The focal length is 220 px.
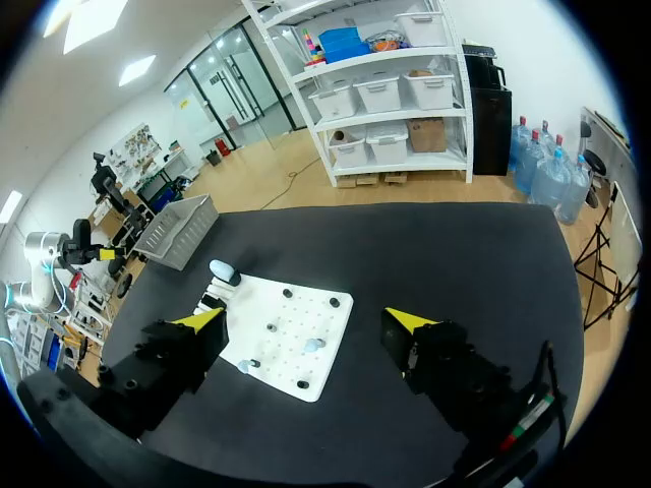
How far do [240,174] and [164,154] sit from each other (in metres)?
2.28

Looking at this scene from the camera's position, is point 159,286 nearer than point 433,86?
Yes

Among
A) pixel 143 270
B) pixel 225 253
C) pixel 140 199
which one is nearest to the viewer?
pixel 225 253

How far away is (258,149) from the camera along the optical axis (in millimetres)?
3384

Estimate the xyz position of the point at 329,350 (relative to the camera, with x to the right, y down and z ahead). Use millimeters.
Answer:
(21, 144, 247)

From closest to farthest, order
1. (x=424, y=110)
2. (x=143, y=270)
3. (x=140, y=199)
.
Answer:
(x=143, y=270), (x=424, y=110), (x=140, y=199)

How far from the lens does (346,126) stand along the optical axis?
1.41 meters

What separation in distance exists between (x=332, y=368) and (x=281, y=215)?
0.35 meters

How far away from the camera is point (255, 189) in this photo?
2.39 meters

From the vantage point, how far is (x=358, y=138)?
57.14 inches

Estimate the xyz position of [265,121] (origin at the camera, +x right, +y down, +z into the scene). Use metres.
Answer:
(-0.827, -2.060, 3.367)

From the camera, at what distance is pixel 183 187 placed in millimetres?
3594

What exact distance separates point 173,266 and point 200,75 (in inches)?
171.70

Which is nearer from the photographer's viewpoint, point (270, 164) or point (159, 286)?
point (159, 286)

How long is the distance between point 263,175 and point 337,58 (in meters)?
1.77

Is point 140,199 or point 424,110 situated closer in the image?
point 424,110

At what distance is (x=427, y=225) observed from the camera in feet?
1.05

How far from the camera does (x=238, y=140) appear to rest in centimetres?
396.4

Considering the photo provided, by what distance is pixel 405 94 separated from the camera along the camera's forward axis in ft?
3.84

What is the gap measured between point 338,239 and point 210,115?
15.191ft

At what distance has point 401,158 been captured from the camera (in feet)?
4.59

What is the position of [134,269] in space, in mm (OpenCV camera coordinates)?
(-2898, 532, 2592)

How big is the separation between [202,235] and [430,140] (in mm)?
1577
